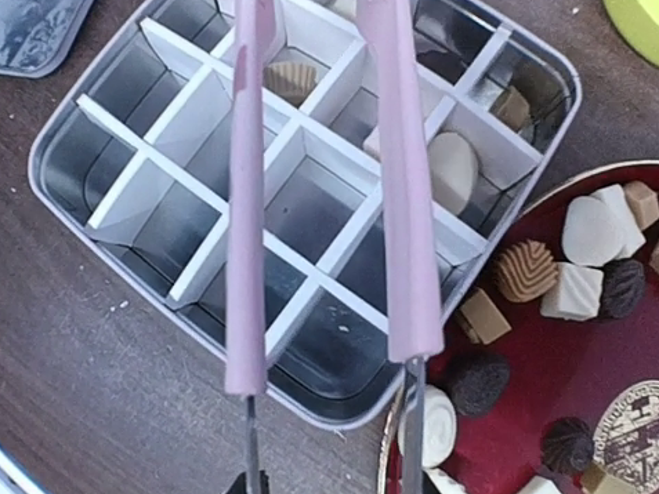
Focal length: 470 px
camera depth of the spot at (209, 130) ... 22.0 centimeters.
the spot at (123, 338) observed depth ... 22.0 centimeters.
range to the spot at (68, 367) ... 21.9 centimeters.
spatial distance the spot at (68, 367) to the spot at (585, 111) ... 31.6 centimeters.
true distance the spot at (524, 336) to the spot at (209, 130) ... 18.4 centimeters.
lens-to-spot at (585, 111) distance ... 22.8 centimeters.
distance from camera to the spot at (524, 336) ... 21.3 centimeters.
the spot at (304, 76) depth value ... 21.1 centimeters.
